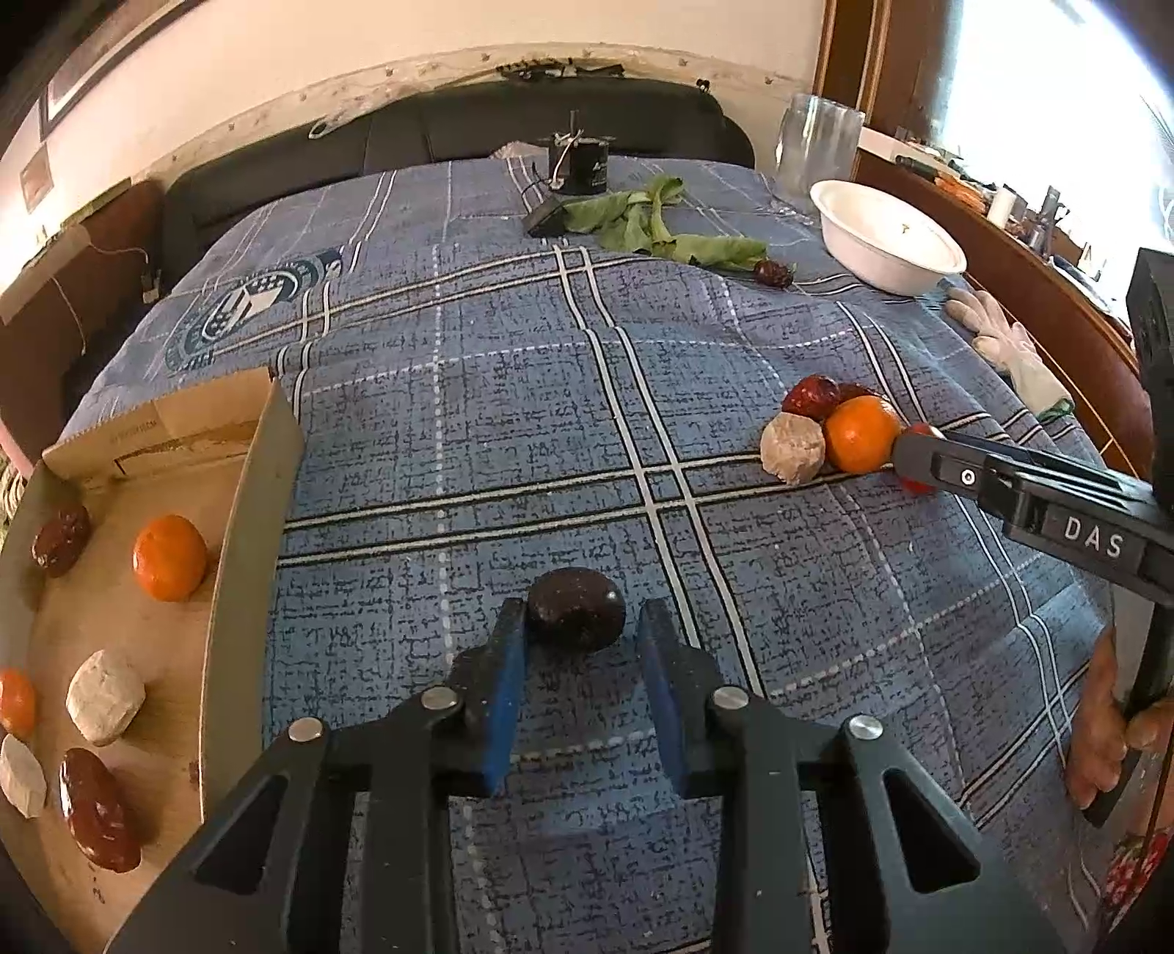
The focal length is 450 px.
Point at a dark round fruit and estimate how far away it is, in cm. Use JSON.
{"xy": [577, 608], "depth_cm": 11.4}
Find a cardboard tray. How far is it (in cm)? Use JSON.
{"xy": [249, 528], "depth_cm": 11.1}
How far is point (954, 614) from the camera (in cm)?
12.9
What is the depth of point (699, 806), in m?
0.097
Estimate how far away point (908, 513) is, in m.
0.157
